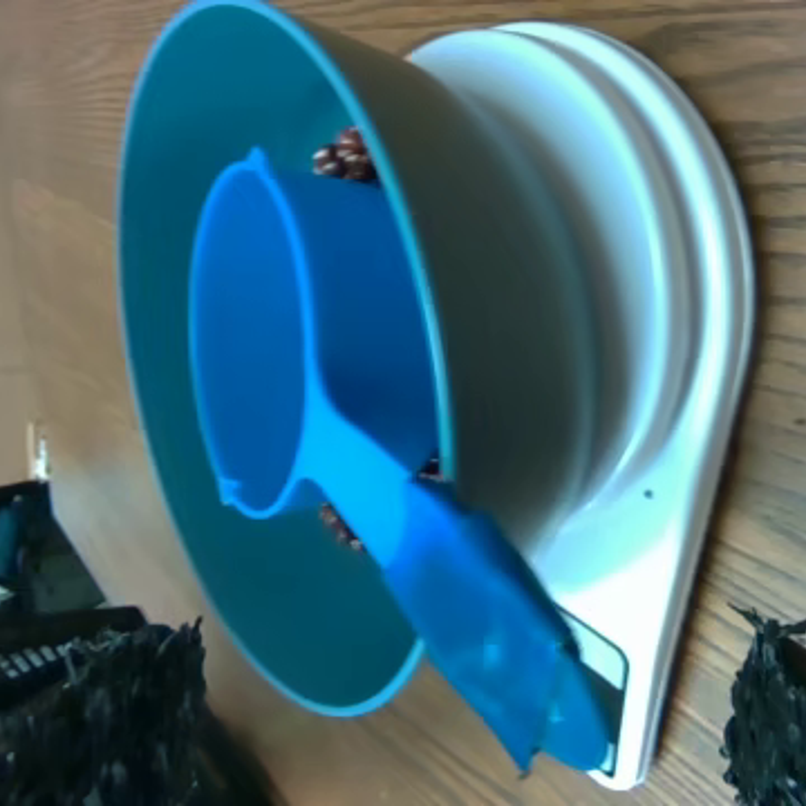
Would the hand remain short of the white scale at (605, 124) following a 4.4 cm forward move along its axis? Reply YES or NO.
YES
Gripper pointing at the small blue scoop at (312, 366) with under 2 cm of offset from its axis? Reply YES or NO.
NO
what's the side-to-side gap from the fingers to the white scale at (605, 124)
1.1 in right
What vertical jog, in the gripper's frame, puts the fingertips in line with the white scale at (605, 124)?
2.4 in up
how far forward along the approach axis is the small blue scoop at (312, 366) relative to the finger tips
2.3 in
